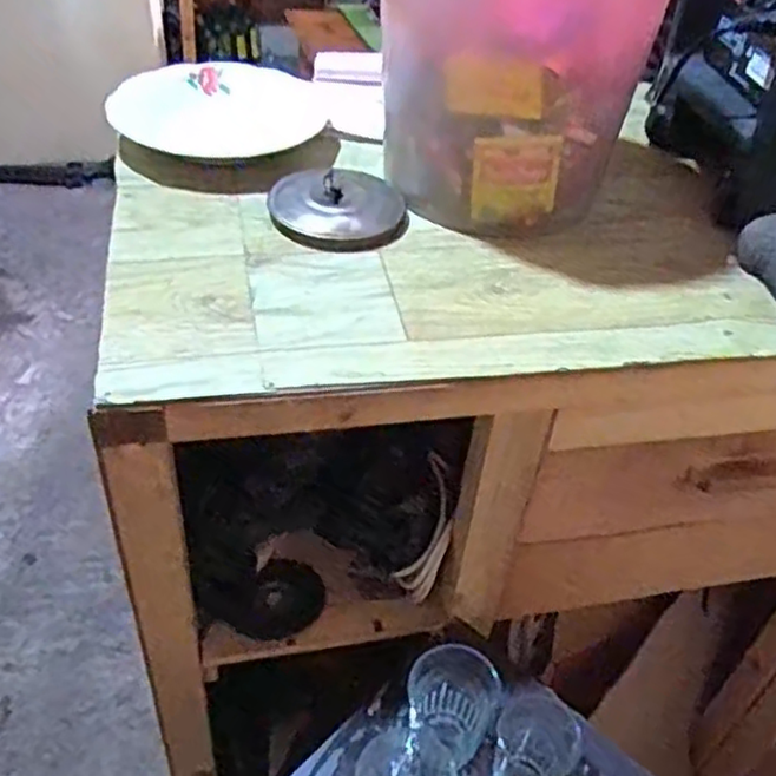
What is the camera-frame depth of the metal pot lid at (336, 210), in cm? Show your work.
Opposite edges: (266, 207), (406, 207)
True size parallel to the image plane ≈ 12.4 cm
Apparent size = 406 − 266 = 140 px
Focal length ≈ 810 px
Depth = focal length × true size ÷ apparent size = 810 × 12.4 ÷ 140 = 71.7 cm
